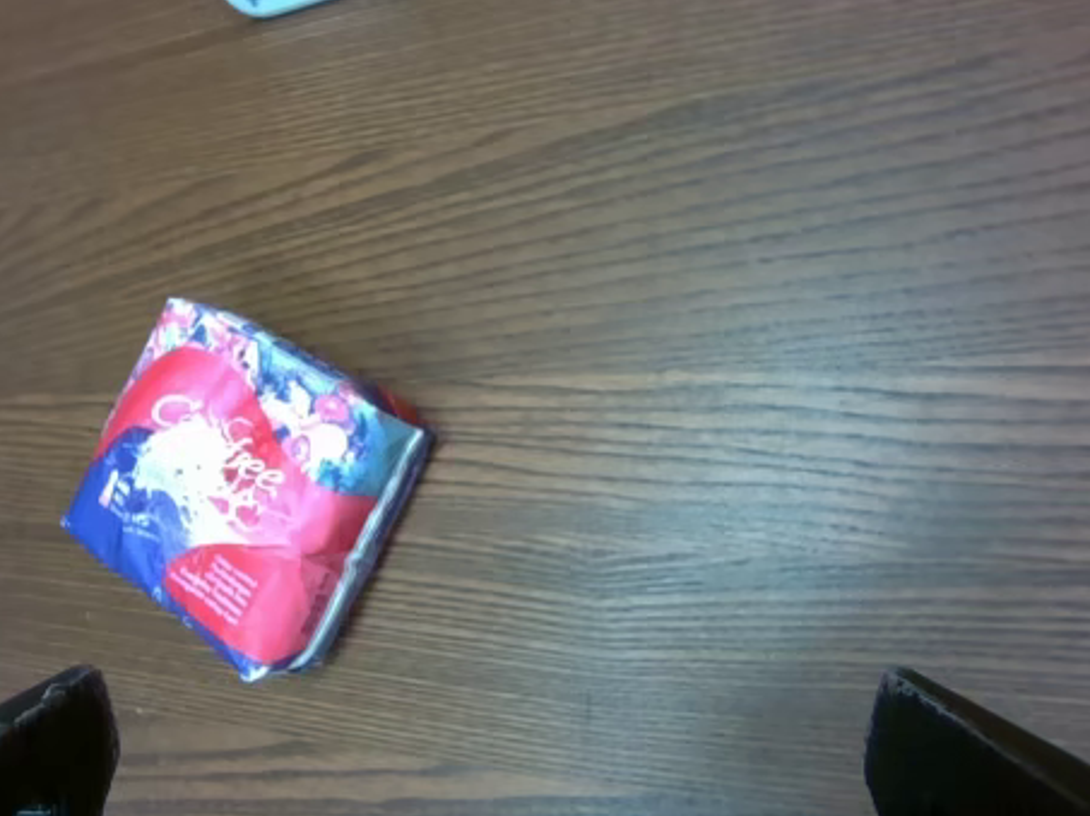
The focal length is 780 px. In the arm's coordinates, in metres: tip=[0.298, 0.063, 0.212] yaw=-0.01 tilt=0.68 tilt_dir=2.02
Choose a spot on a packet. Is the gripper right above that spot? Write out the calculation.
Packet: at (261, 453)
Spot straight below the gripper: (683, 608)
Gap right in the image ≈ -0.157 m
Gap up in the image ≈ 0.058 m
Image right, in the arm's axes = (cos(yaw), sin(yaw)) = (cos(-0.01), sin(-0.01)) = (1.000, -0.010)
Image up, in the arm's axes = (-sin(yaw), cos(yaw)) = (0.010, 1.000)
Move = gap right · image right + gap up · image up = -0.157 · (1.000, -0.010) + 0.058 · (0.010, 1.000) = (-0.156, 0.060) m
Goal = tip + move = (0.298, 0.063) + (-0.156, 0.060) = (0.142, 0.123) m
Distance to move = √((-0.156)² + 0.060²) = 0.167 m
Lined up (within 0.02 m)? 0.167 ≥ 0.02, so no
